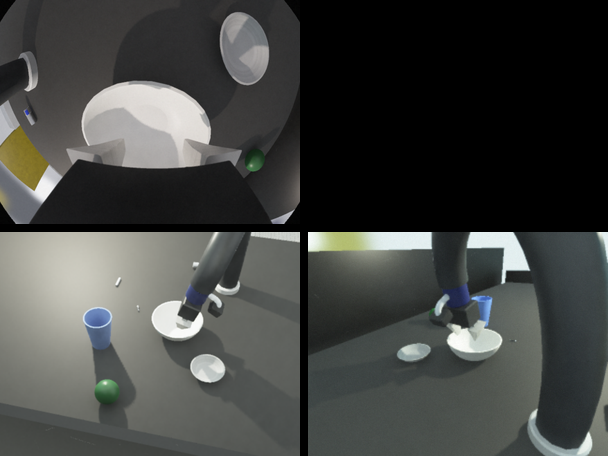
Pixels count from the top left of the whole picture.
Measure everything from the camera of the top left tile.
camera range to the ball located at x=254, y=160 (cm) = 16.8
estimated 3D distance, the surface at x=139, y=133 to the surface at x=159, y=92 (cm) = 8.5
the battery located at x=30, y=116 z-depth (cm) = 16.9
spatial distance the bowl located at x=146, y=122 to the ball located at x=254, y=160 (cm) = 29.8
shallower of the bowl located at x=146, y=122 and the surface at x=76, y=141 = bowl located at x=146, y=122
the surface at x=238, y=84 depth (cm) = 12.4
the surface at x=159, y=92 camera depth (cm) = 12.3
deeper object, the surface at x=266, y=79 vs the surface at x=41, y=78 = surface at x=41, y=78
